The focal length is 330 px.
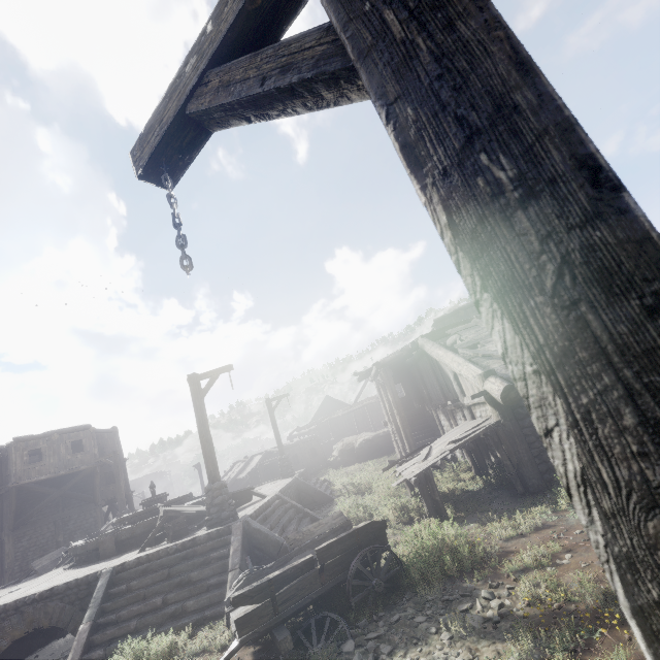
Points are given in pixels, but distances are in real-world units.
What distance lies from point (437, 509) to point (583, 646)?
534 cm

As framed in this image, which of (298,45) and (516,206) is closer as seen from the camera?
(516,206)

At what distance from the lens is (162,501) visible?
14750 millimetres

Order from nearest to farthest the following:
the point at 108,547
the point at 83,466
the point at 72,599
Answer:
1. the point at 72,599
2. the point at 108,547
3. the point at 83,466

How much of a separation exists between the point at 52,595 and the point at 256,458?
970 inches

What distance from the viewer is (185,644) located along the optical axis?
6719 mm

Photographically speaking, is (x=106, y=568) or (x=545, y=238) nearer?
(x=545, y=238)

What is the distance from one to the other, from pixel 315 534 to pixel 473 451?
677 cm

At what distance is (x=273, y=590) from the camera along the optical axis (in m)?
5.40

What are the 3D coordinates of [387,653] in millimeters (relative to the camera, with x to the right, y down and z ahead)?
(779, 4401, 4492)

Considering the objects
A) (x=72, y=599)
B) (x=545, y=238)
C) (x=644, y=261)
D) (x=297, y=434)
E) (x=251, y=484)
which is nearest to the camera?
(x=644, y=261)

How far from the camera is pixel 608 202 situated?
20.8 inches

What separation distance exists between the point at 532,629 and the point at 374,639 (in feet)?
7.37

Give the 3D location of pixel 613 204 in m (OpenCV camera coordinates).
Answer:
(0.45, -0.20, 0.53)

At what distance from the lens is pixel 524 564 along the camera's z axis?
5.45 m

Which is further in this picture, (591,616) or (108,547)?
(108,547)

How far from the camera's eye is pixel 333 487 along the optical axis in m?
18.8

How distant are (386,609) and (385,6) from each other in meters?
7.35

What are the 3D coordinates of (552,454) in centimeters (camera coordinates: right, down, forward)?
(39, 22, 58)

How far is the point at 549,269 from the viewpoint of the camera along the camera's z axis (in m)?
0.58

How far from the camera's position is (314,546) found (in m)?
7.34

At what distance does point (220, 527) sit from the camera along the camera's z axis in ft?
29.9

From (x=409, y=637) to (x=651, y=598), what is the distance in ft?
19.2
